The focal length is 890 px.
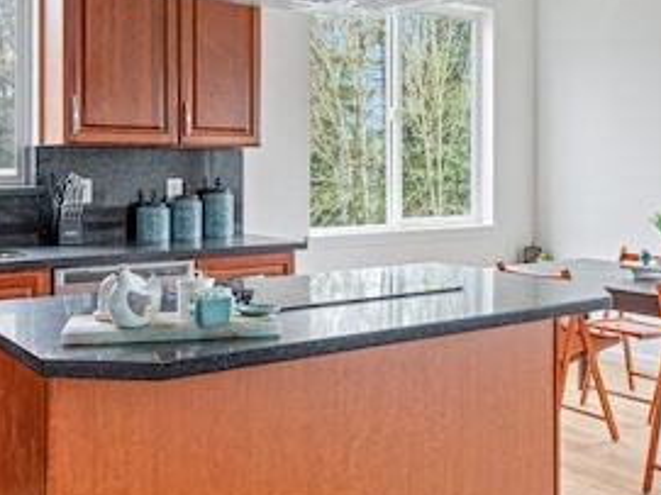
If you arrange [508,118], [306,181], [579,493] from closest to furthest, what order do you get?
[579,493], [306,181], [508,118]

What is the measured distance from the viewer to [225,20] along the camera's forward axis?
13.8 ft

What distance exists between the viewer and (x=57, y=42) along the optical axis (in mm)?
3847

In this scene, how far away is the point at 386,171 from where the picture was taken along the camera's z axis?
5531 millimetres

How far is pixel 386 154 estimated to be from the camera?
553cm

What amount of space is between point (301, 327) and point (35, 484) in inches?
26.2

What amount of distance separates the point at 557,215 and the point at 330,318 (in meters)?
4.03

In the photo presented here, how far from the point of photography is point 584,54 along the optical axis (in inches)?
223

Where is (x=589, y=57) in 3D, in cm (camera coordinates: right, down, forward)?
(170, -125, 564)

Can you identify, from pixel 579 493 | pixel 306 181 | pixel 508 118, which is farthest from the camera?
pixel 508 118

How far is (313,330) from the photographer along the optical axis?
2.13 m

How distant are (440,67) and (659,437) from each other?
2.91 meters

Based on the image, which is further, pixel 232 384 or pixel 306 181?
pixel 306 181

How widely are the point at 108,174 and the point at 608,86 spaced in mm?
3180

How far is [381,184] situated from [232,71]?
1.55 metres

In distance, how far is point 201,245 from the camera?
159 inches

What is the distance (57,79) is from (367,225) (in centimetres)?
219

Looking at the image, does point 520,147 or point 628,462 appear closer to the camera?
point 628,462

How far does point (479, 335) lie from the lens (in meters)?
2.56

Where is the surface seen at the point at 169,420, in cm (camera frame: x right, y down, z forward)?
(-35, 38, 203)

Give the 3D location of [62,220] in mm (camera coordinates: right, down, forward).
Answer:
(-1183, -126, 4009)

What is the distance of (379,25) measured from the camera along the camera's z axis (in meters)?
5.42
